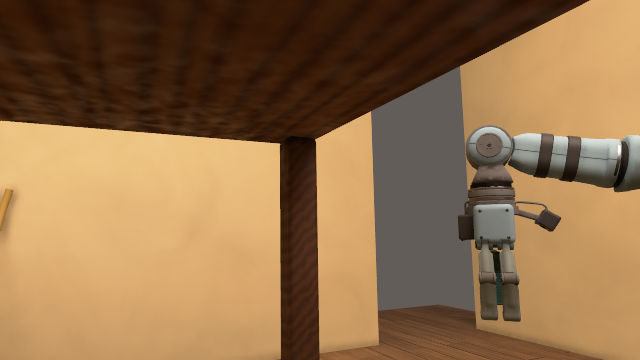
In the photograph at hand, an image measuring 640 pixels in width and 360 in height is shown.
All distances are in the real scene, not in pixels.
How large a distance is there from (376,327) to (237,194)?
962mm

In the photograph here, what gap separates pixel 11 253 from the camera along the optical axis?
5.074 ft

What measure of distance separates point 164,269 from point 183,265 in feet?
0.248

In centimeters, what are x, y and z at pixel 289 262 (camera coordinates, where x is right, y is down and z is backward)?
(-5.6, 15.1, -78.8)

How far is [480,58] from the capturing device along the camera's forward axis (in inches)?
99.48

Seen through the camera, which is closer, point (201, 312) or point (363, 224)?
point (201, 312)

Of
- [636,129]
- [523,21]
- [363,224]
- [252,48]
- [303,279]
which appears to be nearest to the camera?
[523,21]

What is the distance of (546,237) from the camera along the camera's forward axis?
2.092 metres

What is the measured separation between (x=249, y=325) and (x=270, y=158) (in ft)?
2.475

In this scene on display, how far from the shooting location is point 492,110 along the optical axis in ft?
7.969

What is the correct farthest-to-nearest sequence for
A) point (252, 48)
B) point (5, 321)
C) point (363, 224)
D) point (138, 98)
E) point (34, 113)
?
point (363, 224), point (5, 321), point (34, 113), point (138, 98), point (252, 48)

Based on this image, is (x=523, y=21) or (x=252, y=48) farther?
(x=252, y=48)

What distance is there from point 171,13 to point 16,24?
5.72 inches

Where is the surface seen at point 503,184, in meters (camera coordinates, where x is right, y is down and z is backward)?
(0.254, 0.006, -0.595)

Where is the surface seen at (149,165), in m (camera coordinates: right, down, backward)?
(-0.709, -0.060, -1.785)

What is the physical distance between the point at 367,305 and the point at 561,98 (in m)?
1.371

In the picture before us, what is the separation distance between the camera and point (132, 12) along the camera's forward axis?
1.212ft

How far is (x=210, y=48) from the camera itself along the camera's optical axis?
17.39 inches

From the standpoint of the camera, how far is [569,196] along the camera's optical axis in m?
1.995

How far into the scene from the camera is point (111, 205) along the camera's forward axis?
170.5 centimetres

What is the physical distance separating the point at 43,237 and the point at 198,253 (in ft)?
1.865

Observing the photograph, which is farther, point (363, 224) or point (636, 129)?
point (363, 224)

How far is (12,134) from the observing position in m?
1.594
